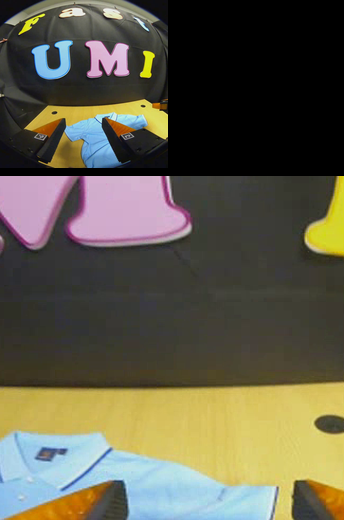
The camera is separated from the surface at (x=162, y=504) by 30.7 centimetres.
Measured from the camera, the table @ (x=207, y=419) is 46.2 centimetres away.
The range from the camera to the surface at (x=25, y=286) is 42.2 centimetres.
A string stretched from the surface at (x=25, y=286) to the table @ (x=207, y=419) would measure 34.9 centimetres.
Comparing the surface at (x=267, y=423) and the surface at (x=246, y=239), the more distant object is the surface at (x=267, y=423).
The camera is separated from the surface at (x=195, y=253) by 38.6 centimetres.
